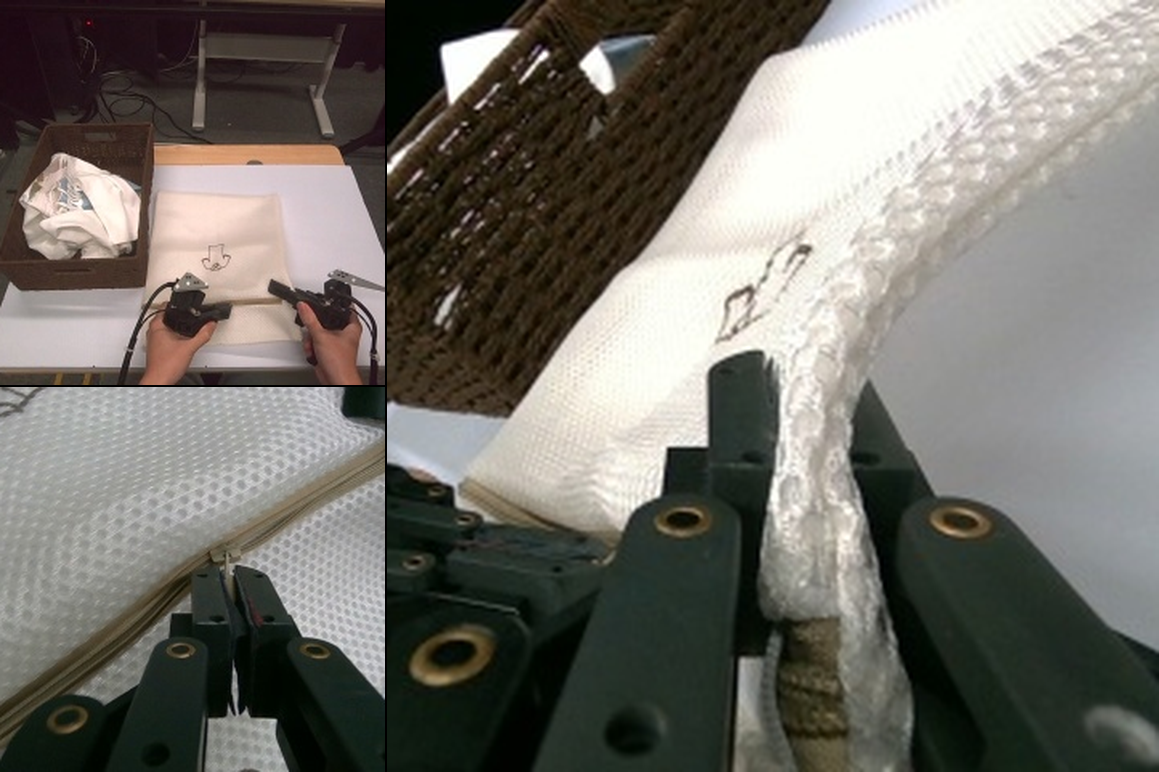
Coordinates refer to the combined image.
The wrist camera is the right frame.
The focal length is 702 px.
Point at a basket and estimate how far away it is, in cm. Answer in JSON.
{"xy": [523, 207], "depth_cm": 32.9}
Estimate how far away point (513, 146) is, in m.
0.324
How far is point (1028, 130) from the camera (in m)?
0.104
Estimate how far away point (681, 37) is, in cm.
38.0
